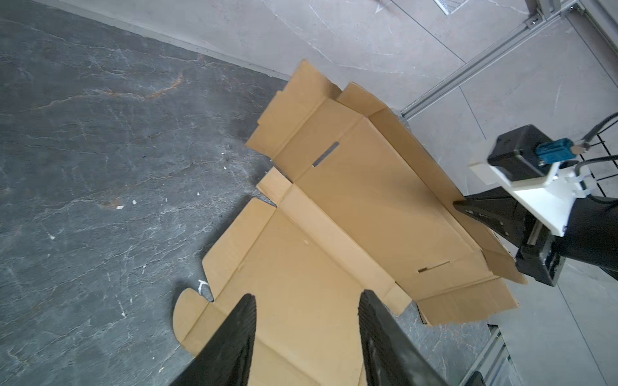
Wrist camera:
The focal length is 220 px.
With pixel x growing to the right, is the gripper's x-coordinate smaller or larger than the ragged slit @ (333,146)'s in the camera image?
A: smaller
B: larger
A
Would a small rightward shift of the gripper, as seen by the wrist camera, take it away from or toward the ragged slit?
A: toward
B: away from
A
